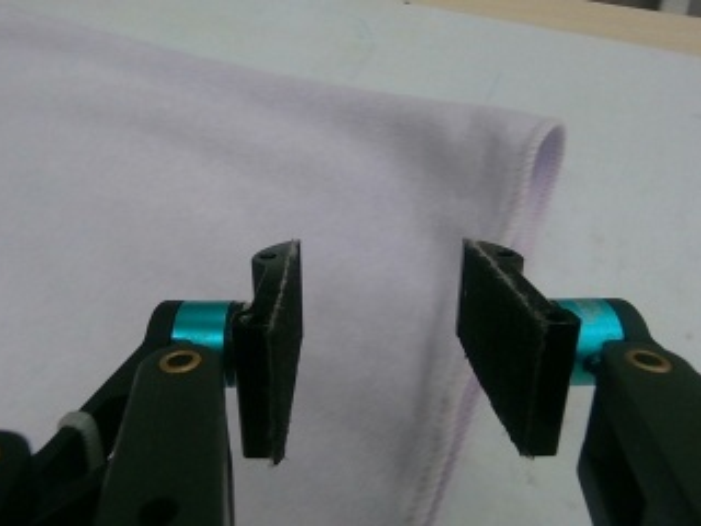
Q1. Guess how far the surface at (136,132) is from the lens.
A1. ~23.6 cm

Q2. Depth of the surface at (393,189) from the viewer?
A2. ~20.7 cm

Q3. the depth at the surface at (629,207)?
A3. ~19.7 cm

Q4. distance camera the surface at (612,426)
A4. ~6.9 cm

